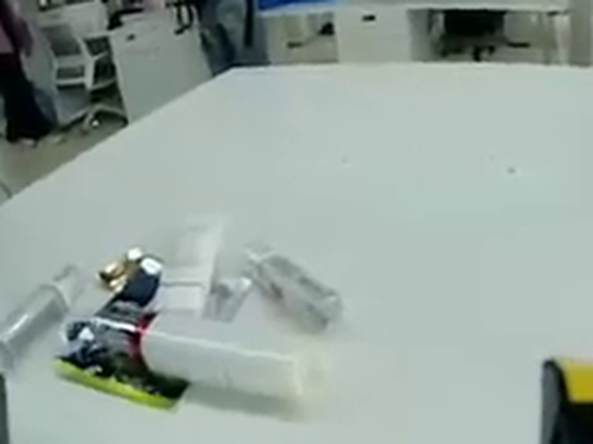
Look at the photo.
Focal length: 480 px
am i right that point (326,371) is further from camera than point (21,122)
Yes or no?
No.
What's the depth to point (388,12)? A rough figure will do.
7 feet.
Does point (527,49) lie farther from the camera than point (520,72)? Yes or no?
Yes.
How far is point (145,65) from where the picture was taken? A rough figure will do.
9 feet.
Give me the depth of point (163,53). A rough figure will do.
9 feet.
